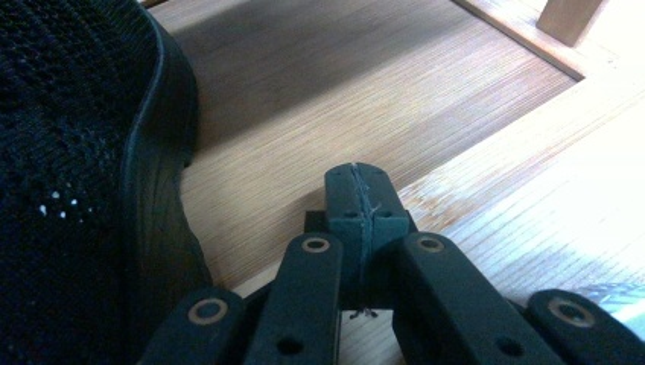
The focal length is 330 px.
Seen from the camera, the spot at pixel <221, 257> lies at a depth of 120mm.
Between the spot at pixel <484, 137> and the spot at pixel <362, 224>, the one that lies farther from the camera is the spot at pixel <484, 137>.
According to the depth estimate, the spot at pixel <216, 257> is 120mm from the camera.
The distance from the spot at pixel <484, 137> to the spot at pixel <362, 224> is 82mm.
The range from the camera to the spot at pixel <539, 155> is 121mm.
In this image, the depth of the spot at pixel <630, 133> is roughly 126mm.
